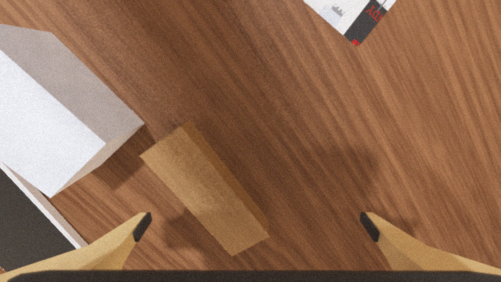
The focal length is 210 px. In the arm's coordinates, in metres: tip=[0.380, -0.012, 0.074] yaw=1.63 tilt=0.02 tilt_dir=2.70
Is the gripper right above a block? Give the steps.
Block: pixel (207, 188)
Going straight down, the gripper lands at: (253, 174)
Gap right in the picture: about -0.029 m
Gap up in the picture: about 0.001 m
Picture right, in the arm's axes = (cos(yaw), sin(yaw)) = (cos(1.63), sin(1.63)) = (-0.059, 0.998)
Picture up, in the arm's axes = (-sin(yaw), cos(yaw)) = (-0.998, -0.059)
Move = gap right * picture right + gap up * picture up = -0.029 * (-0.059, 0.998) + 0.001 * (-0.998, -0.059) = (0.001, -0.029) m
Target = tip + move = (0.380, -0.012) + (0.001, -0.029) = (0.381, -0.041) m
Length of the move = sqrt(0.001^2 + (-0.029)^2) = 0.029 m
Lined up (within 0.02 m)? 0.029 >= 0.02, so no
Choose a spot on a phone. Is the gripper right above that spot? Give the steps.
Phone: pixel (30, 224)
Going straight down, the gripper lands at: (253, 174)
Gap right in the picture: about -0.164 m
Gap up in the picture: about -0.033 m
Picture right, in the arm's axes = (cos(yaw), sin(yaw)) = (cos(1.63), sin(1.63)) = (-0.059, 0.998)
Picture up, in the arm's axes = (-sin(yaw), cos(yaw)) = (-0.998, -0.059)
Move = gap right * picture right + gap up * picture up = -0.164 * (-0.059, 0.998) + (-0.033) * (-0.998, -0.059) = (0.043, -0.162) m
Target = tip + move = (0.380, -0.012) + (0.043, -0.162) = (0.423, -0.174) m
Length of the move = sqrt(0.043^2 + (-0.162)^2) = 0.168 m
Lined up (within 0.02 m)? 0.168 >= 0.02, so no
